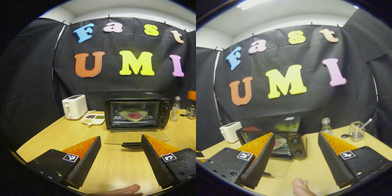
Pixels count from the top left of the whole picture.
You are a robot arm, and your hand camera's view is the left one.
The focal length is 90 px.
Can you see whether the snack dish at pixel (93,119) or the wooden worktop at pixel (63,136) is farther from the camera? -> The snack dish.
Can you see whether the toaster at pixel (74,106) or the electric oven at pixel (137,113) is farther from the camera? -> The toaster.
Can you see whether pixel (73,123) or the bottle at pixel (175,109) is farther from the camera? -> Pixel (73,123).
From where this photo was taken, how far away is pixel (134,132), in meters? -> 0.41 meters.
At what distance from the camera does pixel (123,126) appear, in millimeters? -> 435 millimeters.
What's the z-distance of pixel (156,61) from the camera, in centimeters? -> 65 centimeters.
